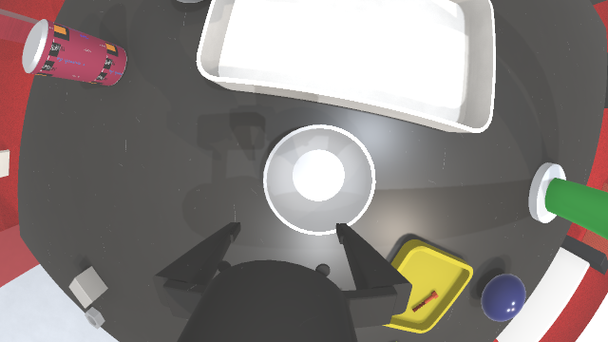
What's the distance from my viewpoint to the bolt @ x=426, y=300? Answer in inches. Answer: 10.1 in
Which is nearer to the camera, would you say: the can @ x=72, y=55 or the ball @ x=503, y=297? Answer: the can
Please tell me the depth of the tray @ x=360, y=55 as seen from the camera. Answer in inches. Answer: 8.7 in
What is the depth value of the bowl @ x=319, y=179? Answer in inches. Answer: 9.4 in
